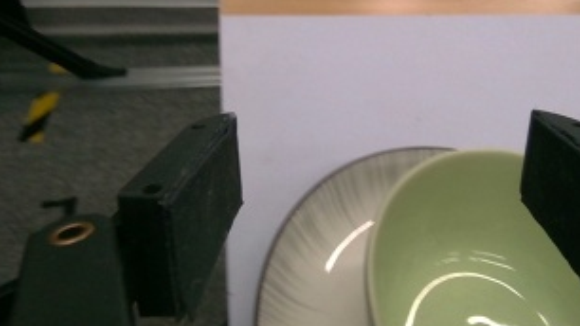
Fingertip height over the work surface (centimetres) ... 11.3
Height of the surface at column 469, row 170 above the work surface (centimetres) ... 6.3
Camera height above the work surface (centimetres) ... 19.3
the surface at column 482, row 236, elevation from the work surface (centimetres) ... 2.4
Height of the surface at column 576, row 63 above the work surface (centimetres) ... 0.0
